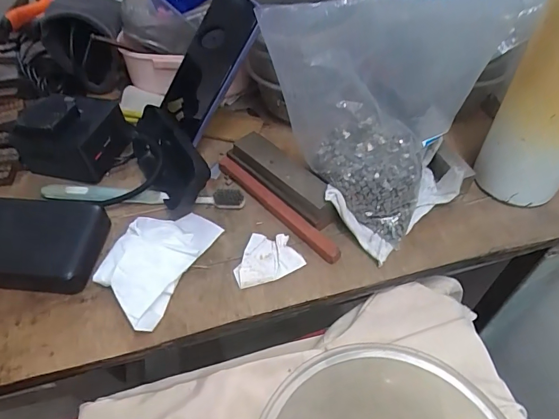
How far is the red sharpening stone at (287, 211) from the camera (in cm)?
36.3
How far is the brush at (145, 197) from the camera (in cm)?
37.4
